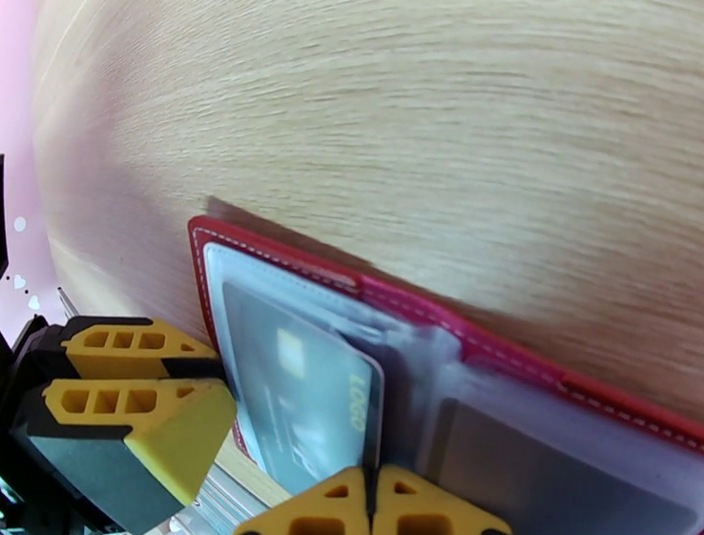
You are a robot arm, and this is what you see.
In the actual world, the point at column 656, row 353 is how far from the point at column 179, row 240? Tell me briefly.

I'd say 13.8 cm.

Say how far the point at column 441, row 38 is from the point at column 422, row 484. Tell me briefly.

Roughly 8.5 cm.

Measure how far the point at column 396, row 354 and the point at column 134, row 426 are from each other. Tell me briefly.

It's about 7.6 cm.

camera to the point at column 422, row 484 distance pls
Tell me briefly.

Roughly 7.5 cm.

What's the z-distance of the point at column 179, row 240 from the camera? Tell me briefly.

Approximately 13.1 cm.

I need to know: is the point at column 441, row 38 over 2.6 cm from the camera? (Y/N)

Y

